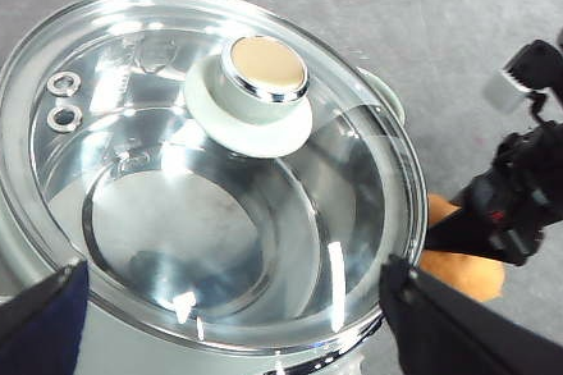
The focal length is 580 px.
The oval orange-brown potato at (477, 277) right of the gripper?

Yes.

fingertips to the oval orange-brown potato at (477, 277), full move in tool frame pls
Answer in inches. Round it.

Right by 7 in, then down by 6 in, then forward by 10 in.

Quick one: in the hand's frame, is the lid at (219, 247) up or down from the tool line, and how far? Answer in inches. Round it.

Down by 5 in.

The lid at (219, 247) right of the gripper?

No.

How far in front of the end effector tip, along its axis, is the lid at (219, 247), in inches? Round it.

10 in.

